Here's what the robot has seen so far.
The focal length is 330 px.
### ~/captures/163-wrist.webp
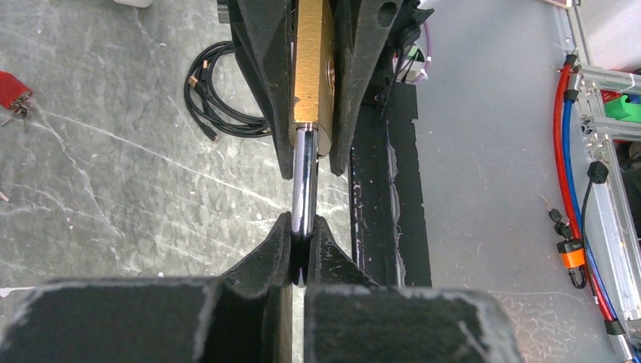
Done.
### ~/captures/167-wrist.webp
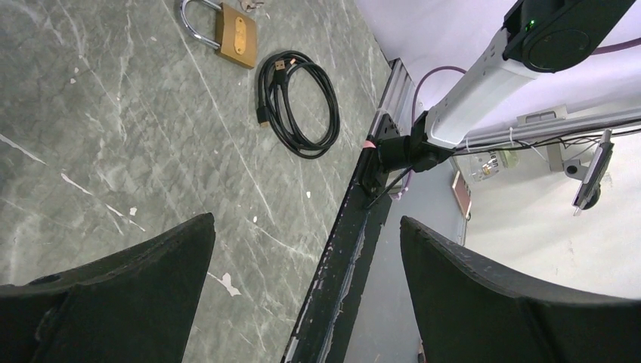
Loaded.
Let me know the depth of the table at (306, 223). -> 47.7 centimetres
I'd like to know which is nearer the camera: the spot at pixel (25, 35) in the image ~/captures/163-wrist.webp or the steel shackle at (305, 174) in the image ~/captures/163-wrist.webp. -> the steel shackle at (305, 174) in the image ~/captures/163-wrist.webp
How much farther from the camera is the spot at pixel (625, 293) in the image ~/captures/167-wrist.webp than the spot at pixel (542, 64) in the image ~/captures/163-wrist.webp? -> 88.7 centimetres
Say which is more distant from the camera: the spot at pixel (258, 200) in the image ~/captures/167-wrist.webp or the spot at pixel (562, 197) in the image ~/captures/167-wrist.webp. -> the spot at pixel (562, 197) in the image ~/captures/167-wrist.webp
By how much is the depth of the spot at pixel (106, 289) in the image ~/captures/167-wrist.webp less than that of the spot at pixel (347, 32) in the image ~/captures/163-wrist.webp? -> 6.0 centimetres
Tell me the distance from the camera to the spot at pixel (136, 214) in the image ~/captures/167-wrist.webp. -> 30.2 centimetres
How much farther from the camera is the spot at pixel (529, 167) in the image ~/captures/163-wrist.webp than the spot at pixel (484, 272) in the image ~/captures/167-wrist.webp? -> 51.8 centimetres
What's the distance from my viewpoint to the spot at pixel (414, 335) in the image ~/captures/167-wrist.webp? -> 69.0 centimetres
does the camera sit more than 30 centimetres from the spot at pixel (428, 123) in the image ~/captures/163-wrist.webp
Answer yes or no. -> yes
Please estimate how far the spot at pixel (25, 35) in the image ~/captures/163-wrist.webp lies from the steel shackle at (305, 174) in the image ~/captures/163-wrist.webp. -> 53.7 centimetres
